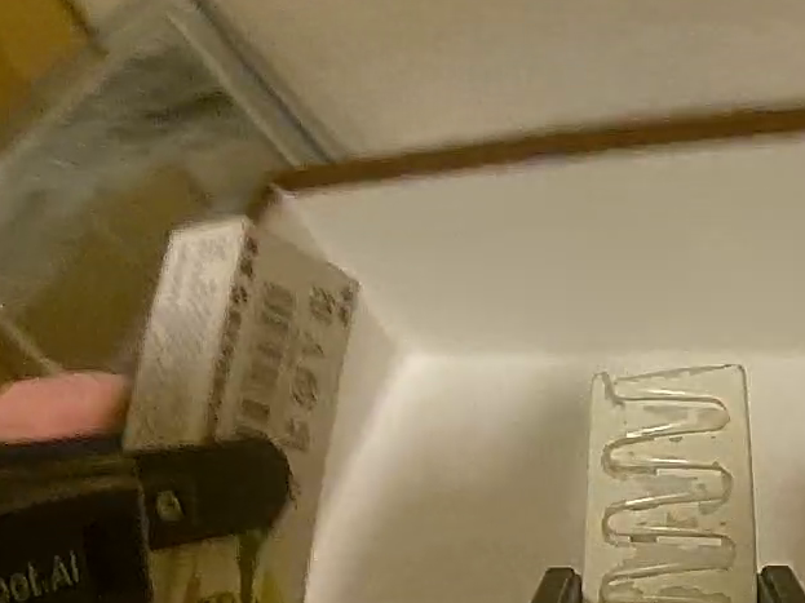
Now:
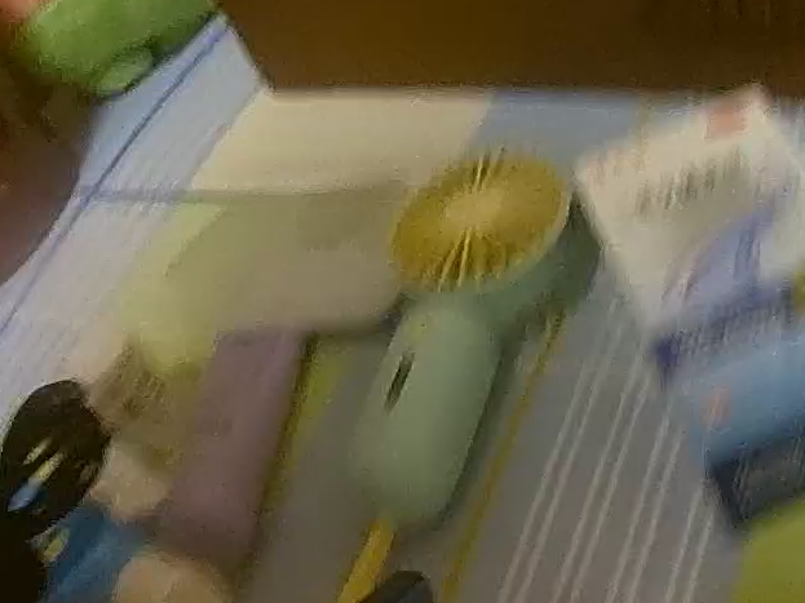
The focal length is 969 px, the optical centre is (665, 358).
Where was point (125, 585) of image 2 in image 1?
out of view
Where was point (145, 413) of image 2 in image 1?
out of view
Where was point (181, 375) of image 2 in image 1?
out of view
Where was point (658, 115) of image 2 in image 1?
out of view
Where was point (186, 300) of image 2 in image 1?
out of view
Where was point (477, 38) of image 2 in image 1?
out of view
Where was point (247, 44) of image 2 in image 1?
out of view
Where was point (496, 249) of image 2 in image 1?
out of view
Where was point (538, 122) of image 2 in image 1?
out of view
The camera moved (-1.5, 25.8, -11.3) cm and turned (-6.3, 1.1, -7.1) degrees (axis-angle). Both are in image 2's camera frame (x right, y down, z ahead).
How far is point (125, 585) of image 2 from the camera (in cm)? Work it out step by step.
Match in image 1: out of view, so can't triangulate
Estimated depth ≈ 23.8 cm
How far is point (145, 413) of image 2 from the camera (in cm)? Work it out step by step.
Match in image 1: out of view, so can't triangulate
Estimated depth ≈ 29.0 cm
